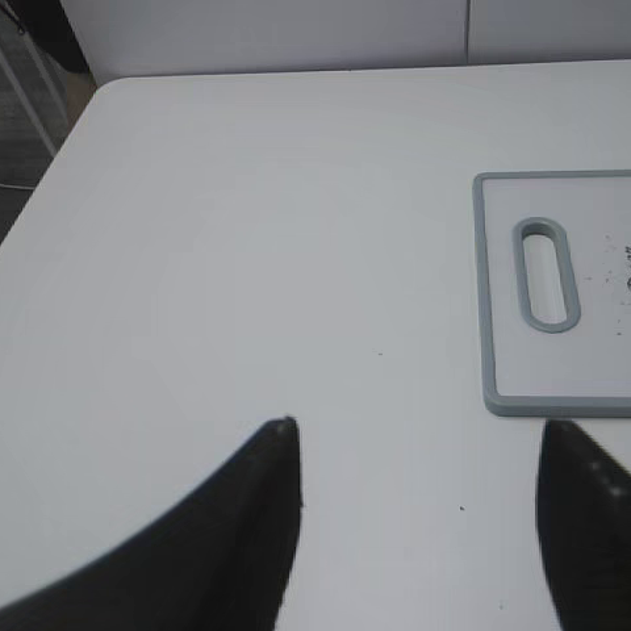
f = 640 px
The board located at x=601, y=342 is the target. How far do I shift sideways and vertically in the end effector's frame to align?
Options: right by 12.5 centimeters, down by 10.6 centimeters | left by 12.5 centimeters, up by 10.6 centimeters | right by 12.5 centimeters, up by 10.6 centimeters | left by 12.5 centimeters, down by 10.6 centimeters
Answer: right by 12.5 centimeters, down by 10.6 centimeters
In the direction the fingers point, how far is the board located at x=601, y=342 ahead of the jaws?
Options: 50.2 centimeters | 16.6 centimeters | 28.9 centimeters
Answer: 28.9 centimeters
